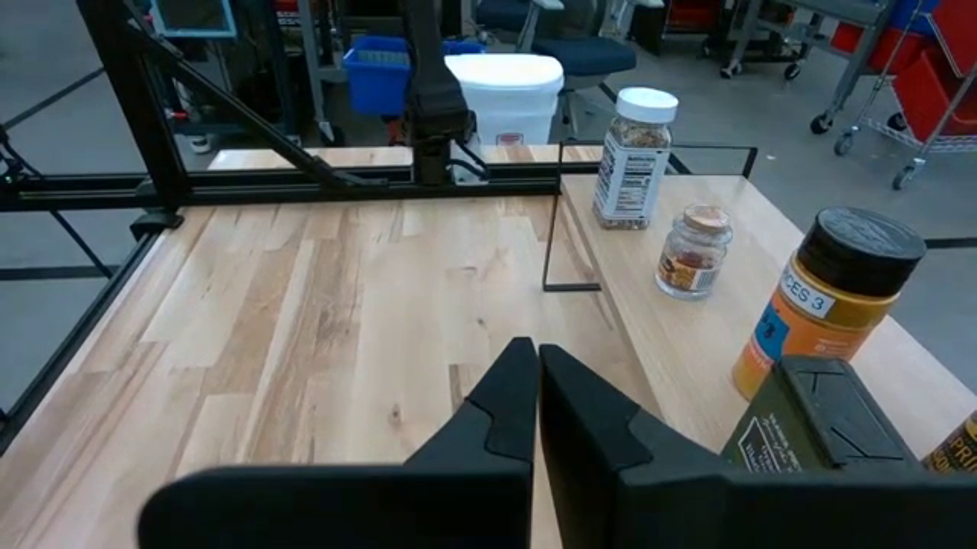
Question: Using top-left origin pixel coordinates, which of the black lid at column 863, row 250 or the jar at column 638, row 136 has the maximum vertical coordinate?
[A] the black lid
[B] the jar
Answer: A

Question: Gust hitting the black lid at column 863, row 250 on its centre-facing side: would it move left or right in the photo?
[A] left
[B] right
Answer: B

Question: If you numbered the jar at column 638, row 136 and the black lid at column 863, row 250 from left to right, which would get number 1: the black lid at column 863, row 250 or the jar at column 638, row 136?
[A] the black lid
[B] the jar
Answer: B

Question: Suppose the image is rotated 180 degrees. Which of the jar at column 638, row 136 or the black lid at column 863, row 250 would end up nearer the top edge?
[A] the jar
[B] the black lid
Answer: B

Question: Using a heat-style depth colormap where near is light and far is dark, would the jar at column 638, row 136 or the black lid at column 863, row 250 be the darker patch? Choose the jar at column 638, row 136 or the black lid at column 863, row 250.
[A] the jar
[B] the black lid
Answer: A

